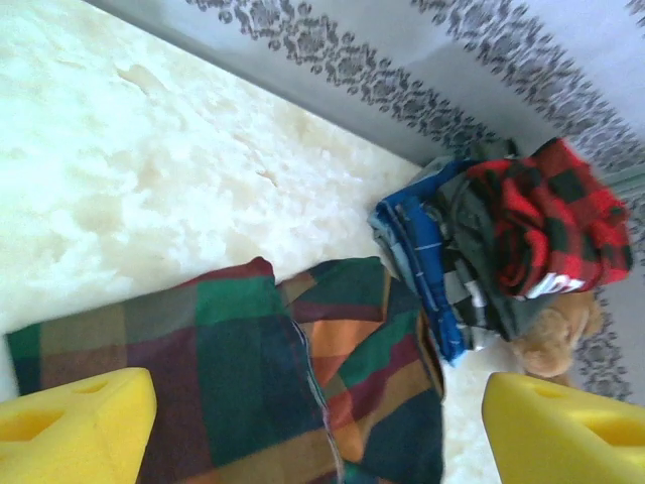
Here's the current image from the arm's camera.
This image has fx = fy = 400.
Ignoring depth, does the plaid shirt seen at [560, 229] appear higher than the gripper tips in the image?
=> Yes.
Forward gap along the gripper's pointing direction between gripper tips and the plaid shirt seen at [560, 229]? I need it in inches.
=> 12in or so.
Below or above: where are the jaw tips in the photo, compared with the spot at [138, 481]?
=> In the photo, the jaw tips are above the spot at [138, 481].
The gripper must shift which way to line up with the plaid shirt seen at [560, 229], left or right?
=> right
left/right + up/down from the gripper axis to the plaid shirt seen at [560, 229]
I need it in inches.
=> You'd move 10in right and 4in down.
